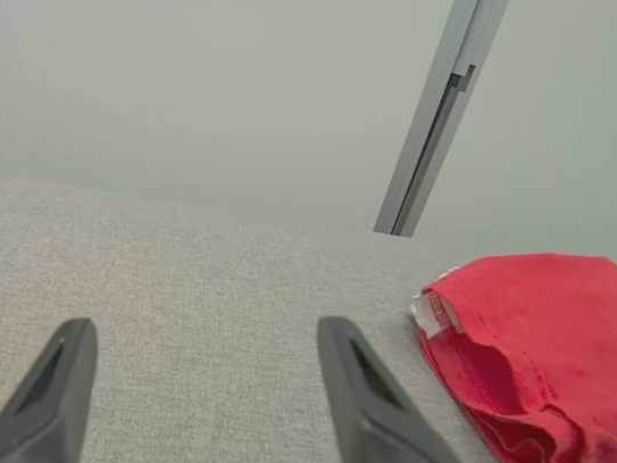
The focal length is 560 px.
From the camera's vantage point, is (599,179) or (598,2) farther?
(599,179)

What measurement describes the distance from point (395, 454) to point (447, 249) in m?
0.475

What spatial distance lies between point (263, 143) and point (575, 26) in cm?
43.8

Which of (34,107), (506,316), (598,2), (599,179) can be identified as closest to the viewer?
(506,316)

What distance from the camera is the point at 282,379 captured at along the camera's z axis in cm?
29.1

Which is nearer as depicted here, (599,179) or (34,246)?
(34,246)

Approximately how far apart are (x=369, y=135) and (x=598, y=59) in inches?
12.55

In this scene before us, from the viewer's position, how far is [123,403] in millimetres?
245

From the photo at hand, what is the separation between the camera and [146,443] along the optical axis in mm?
229

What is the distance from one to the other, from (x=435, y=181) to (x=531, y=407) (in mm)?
641

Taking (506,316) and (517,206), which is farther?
(517,206)

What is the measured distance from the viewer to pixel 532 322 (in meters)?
0.327

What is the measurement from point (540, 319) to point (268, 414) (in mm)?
165

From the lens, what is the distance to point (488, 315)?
323 mm

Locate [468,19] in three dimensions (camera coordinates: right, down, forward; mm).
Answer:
(204, -273, 798)

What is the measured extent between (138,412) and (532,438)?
183mm

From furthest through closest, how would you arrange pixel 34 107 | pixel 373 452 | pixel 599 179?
pixel 599 179, pixel 34 107, pixel 373 452

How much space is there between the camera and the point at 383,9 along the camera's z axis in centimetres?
77.1

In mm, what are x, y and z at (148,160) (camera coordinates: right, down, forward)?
(-230, -102, 795)

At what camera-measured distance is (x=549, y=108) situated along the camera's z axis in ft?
2.844

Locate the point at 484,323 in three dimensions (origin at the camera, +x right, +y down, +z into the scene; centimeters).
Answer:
(9.4, 5.1, 31.6)

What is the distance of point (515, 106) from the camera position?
0.859m

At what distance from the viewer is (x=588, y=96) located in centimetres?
86.6
